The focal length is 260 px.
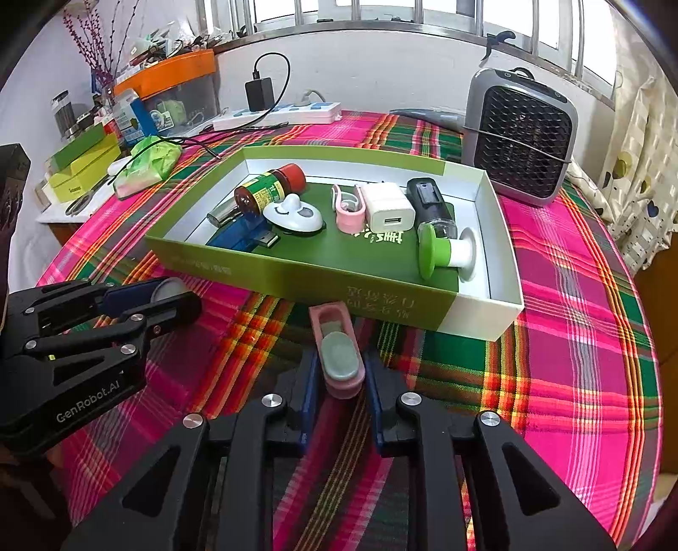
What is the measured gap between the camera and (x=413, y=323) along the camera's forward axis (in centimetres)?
13.3

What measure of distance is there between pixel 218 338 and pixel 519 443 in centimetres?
15.0

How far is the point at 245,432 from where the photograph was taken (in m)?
0.062

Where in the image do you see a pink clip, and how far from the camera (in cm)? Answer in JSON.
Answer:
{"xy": [339, 360], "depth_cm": 10.4}

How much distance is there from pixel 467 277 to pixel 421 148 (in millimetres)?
240

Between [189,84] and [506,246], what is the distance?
0.717 meters

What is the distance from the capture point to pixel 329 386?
0.105 m

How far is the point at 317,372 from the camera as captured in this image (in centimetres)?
9.8

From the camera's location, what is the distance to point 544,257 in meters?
0.165

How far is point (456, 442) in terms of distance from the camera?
2.45 inches

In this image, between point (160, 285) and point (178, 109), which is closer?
point (160, 285)

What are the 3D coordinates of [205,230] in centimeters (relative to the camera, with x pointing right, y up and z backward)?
(-11.3, 4.6, -19.9)

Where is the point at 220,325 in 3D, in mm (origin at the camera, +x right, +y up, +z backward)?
(-70, -24, -143)

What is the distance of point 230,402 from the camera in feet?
0.376

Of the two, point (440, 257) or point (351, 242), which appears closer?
point (440, 257)

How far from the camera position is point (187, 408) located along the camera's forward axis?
11.1 centimetres

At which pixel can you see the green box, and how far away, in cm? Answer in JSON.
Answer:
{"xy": [296, 271], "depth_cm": 12.6}

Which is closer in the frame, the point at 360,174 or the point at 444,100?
the point at 360,174

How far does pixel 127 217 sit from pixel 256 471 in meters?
0.341
